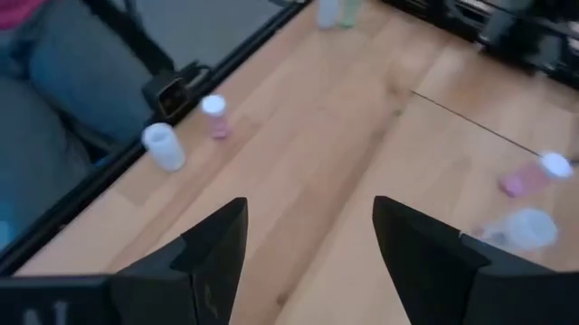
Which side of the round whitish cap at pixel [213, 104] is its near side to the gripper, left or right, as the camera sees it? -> right
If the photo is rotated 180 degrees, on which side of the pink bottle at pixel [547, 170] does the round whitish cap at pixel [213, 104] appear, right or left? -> right
